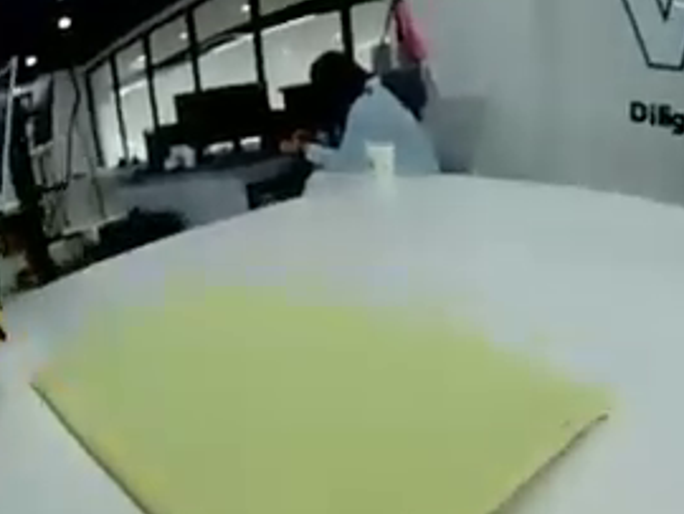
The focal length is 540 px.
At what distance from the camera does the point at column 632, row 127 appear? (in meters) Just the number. 2.279
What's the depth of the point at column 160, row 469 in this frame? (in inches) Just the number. 9.7
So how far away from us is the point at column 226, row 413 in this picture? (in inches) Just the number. 11.5
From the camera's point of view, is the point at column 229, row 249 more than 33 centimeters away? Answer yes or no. Yes
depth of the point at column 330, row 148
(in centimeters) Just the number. 229.1
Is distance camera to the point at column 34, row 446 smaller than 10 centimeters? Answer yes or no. No
